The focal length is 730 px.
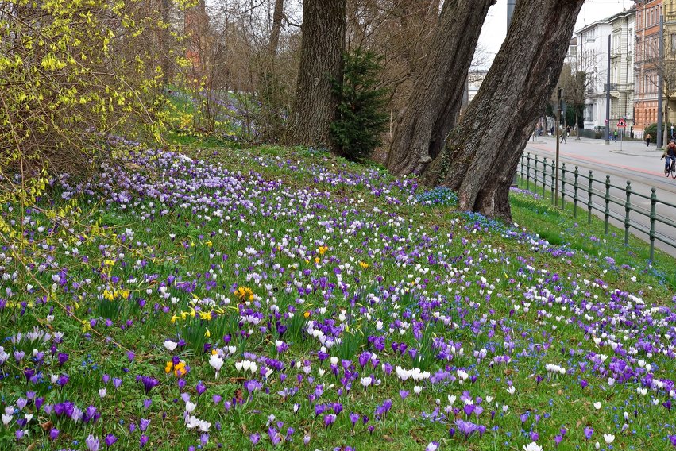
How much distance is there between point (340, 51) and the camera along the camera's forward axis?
13958mm

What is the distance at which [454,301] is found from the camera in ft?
20.4

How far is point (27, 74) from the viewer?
383 cm

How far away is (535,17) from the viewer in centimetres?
1087

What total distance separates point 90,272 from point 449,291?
3033 millimetres

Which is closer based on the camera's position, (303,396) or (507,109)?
(303,396)

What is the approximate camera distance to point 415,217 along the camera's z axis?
9.70m

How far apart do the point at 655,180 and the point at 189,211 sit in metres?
30.4

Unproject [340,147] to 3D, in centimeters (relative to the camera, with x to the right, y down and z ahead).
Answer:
(5, -156, 1458)

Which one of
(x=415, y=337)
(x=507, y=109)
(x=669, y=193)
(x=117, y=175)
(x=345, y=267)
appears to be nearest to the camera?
(x=415, y=337)

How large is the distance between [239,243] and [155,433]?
11.2ft

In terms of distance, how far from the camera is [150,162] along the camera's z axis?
30.8ft

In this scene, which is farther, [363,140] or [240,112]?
[240,112]

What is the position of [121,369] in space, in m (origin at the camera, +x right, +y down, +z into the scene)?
(-1.13, 0.75, 3.94)

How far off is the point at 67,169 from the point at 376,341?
4.60 meters

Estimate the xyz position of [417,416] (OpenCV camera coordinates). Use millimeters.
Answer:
(438, 1046, 4064)

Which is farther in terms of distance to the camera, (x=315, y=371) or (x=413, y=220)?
(x=413, y=220)

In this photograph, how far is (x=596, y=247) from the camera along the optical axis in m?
12.1

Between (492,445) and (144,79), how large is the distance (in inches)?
243

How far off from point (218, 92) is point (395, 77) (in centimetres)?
593

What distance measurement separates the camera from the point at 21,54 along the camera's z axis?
4203 millimetres

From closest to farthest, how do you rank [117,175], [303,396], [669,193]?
1. [303,396]
2. [117,175]
3. [669,193]

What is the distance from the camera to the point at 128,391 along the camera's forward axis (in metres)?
3.78
